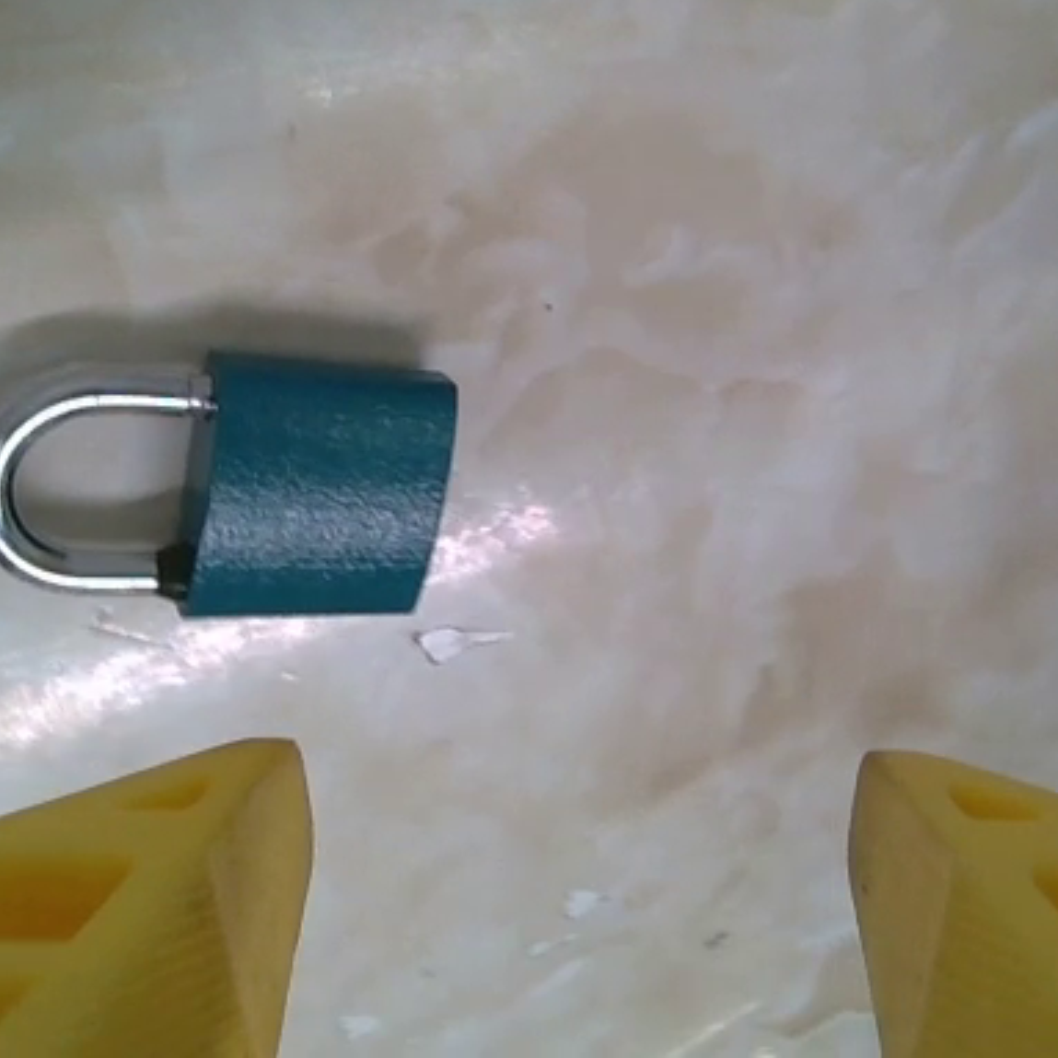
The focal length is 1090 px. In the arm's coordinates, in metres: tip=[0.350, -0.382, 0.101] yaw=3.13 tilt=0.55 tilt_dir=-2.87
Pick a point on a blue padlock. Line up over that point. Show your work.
Blue padlock: pixel (319, 476)
Spot straight below the gripper: (326, 519)
Error right in the picture ≈ -0.001 m
Error up in the picture ≈ 0.006 m
Picture right, in the arm's axes = (cos(yaw), sin(yaw)) = (cos(3.13), sin(3.13)) = (-1.000, 0.012)
Picture up, in the arm's axes = (-sin(yaw), cos(yaw)) = (-0.012, -1.000)
Move = error right · picture right + error up · picture up = -0.001 · (-1.000, 0.012) + 0.006 · (-0.012, -1.000) = (0.001, -0.006) m
Target = tip + move = (0.350, -0.382) + (0.001, -0.006) = (0.351, -0.388) m
Length of the move = √(0.001² + (-0.006)²) = 0.006 m
Lined up before moving (within 0.02 m)? 0.006 < 0.02, so yes
